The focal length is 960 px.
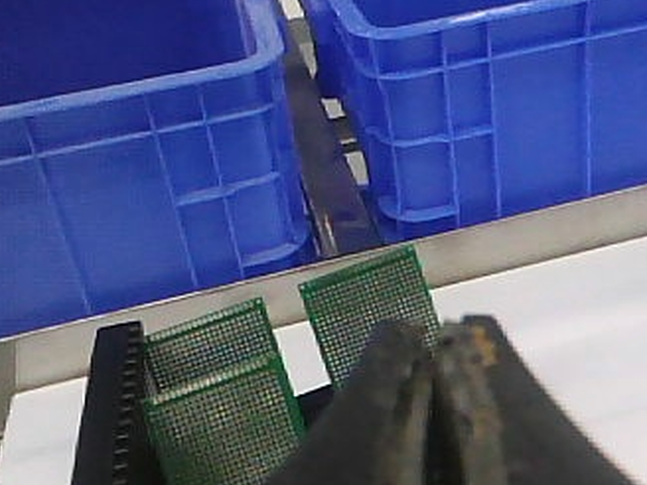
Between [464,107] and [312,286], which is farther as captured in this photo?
[464,107]

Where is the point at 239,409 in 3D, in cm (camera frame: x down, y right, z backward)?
(7.1, -3.5, -42.9)

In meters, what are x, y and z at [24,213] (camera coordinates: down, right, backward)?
(-0.018, -0.170, -0.580)

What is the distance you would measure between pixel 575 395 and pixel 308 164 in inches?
11.61

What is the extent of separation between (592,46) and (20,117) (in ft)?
1.097

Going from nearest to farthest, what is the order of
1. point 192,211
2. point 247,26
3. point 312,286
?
1. point 312,286
2. point 192,211
3. point 247,26

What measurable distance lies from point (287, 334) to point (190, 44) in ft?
1.082

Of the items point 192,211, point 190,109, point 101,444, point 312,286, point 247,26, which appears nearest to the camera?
point 101,444

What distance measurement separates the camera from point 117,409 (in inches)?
16.51

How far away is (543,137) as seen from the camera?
61.1 centimetres

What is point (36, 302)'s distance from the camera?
615 mm

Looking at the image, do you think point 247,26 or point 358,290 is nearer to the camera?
point 358,290

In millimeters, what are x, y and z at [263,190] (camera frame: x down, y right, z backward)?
(-32, -36, -595)

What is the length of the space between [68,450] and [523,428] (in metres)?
0.510

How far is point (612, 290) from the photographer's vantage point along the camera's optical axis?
597 millimetres

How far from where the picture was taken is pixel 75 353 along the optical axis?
2.055 ft

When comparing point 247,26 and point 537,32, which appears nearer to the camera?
point 537,32

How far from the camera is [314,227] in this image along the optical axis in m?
0.659

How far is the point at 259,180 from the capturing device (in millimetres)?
590

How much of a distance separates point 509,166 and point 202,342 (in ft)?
0.811

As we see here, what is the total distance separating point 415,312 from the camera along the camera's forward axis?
0.476 meters

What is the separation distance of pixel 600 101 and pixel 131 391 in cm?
34.5

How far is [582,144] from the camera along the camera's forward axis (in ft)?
2.034
